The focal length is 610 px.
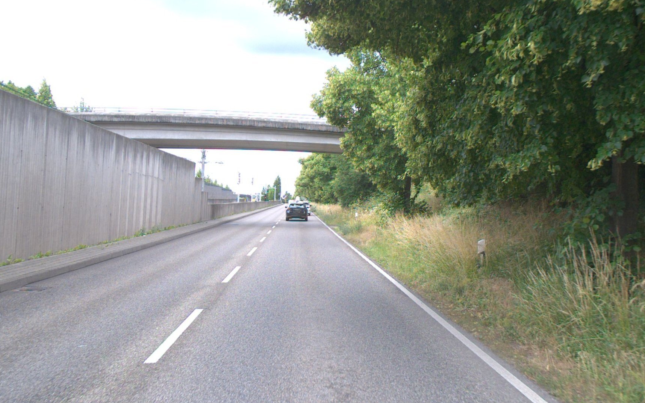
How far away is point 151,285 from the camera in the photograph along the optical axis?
1126 cm

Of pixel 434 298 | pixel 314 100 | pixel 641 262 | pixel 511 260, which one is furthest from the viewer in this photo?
pixel 314 100

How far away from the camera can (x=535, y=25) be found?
21.0 ft

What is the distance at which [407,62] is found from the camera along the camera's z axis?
1121 cm

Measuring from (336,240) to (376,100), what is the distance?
5.92 metres

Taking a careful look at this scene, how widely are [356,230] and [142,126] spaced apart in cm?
1637

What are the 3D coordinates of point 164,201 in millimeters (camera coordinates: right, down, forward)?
(-6890, -14, 26372)

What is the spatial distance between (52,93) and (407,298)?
53.1 metres

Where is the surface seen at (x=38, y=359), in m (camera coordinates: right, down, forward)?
(-2.79, 1.48, 5.93)

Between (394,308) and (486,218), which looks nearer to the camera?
(394,308)

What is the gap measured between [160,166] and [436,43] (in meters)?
18.0

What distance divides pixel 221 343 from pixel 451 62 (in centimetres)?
530

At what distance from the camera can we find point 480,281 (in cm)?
985

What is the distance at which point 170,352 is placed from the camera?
20.6ft

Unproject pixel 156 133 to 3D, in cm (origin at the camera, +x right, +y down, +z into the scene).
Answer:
(-1030, -404, 3751)

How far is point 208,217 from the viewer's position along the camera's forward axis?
3931cm

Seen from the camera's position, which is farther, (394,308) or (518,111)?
(394,308)

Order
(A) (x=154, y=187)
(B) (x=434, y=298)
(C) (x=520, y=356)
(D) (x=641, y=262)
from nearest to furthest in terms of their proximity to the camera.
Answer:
(C) (x=520, y=356)
(D) (x=641, y=262)
(B) (x=434, y=298)
(A) (x=154, y=187)

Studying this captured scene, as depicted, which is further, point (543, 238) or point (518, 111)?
point (543, 238)

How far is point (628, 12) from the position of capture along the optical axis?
18.8 feet

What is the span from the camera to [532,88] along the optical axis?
673 cm

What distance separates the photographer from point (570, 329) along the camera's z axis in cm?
669

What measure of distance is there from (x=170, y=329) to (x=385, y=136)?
1538cm
